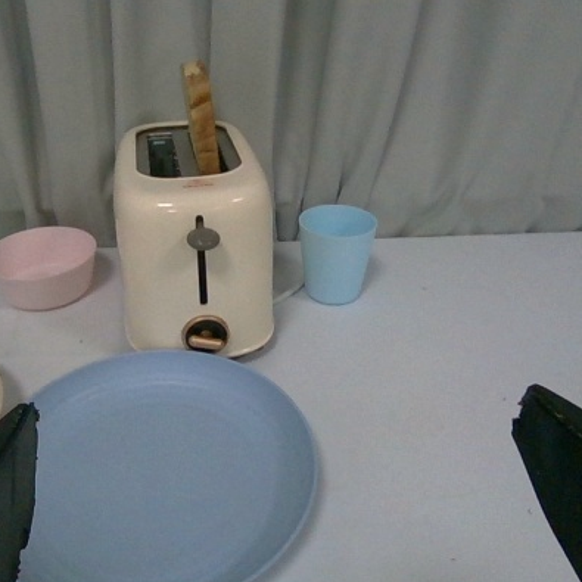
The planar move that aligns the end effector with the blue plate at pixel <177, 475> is 3 centimetres to the left and 26 centimetres down.
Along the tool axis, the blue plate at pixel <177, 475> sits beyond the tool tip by 21 centimetres.
